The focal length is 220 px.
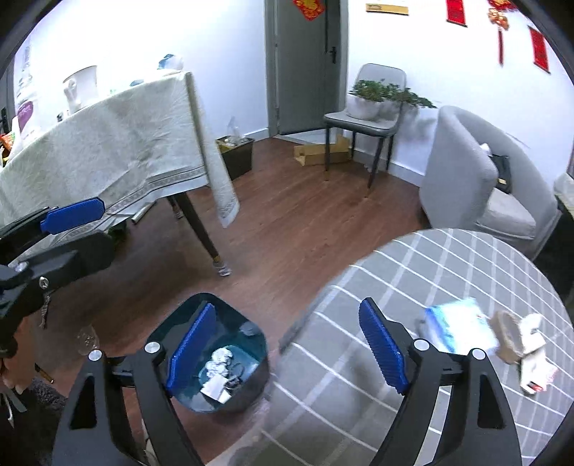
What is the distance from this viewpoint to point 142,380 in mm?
51

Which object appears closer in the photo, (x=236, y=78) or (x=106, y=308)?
(x=106, y=308)

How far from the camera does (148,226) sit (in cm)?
109.9

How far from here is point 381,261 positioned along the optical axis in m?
0.209

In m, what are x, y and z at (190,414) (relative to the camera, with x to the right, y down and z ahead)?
(-0.286, 0.513, 0.453)

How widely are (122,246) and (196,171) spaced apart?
35.54 inches

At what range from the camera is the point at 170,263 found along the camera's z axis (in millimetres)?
898

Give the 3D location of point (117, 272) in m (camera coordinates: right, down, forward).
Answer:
(-0.844, 0.154, 0.848)

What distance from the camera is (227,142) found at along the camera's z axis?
1.436 meters

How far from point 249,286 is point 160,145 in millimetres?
582

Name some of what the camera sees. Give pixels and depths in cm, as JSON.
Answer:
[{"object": "soft white-and-blue plastic packet", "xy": [457, 329], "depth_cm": 12.3}, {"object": "brown wood-plank floor", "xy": [287, 229], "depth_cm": 105.1}, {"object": "round tabletop", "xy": [448, 258], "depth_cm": 20.7}]

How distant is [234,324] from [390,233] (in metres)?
0.851

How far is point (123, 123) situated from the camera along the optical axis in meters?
0.307

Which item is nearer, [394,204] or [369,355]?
[369,355]

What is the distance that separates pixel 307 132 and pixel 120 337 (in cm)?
251.4

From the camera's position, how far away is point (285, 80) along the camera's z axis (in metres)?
1.830

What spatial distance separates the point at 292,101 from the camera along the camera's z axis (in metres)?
2.035
